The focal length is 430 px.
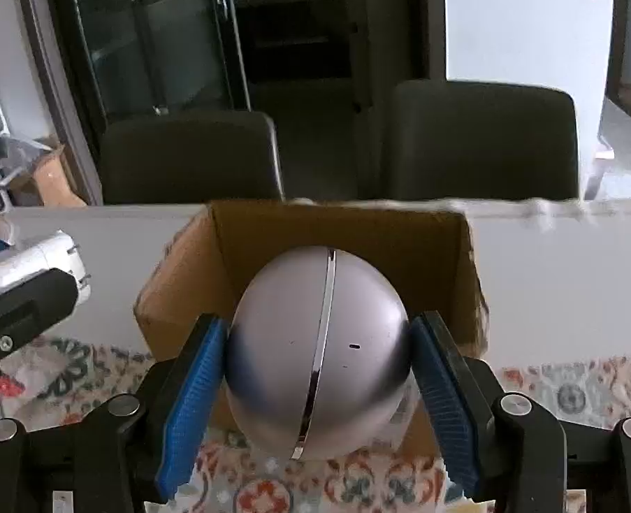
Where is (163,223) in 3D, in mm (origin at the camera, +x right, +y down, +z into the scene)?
(-241, -49, 651)

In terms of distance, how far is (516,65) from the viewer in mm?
1200

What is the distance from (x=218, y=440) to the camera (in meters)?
0.364

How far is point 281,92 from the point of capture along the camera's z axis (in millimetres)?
3130

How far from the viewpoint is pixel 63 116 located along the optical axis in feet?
5.033

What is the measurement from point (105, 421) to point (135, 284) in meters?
0.510

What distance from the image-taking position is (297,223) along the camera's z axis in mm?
382

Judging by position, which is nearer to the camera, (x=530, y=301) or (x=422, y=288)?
(x=422, y=288)

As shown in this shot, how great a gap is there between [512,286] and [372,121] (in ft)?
4.263

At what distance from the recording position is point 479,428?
0.247ft

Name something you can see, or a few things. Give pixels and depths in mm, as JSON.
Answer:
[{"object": "charger", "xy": [22, 265], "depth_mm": 126}, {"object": "white table", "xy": [627, 248], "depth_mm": 481}, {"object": "silver ball-shaped gadget", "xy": [319, 356], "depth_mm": 107}]

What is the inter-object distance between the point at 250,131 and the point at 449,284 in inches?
16.97

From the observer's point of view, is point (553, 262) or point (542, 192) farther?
point (542, 192)

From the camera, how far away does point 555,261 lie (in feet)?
1.601

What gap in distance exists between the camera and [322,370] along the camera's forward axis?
106 millimetres

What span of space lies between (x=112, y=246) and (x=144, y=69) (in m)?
1.185

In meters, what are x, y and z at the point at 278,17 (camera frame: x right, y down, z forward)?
(-0.277, -1.748, 2.812)

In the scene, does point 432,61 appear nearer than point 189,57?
Yes
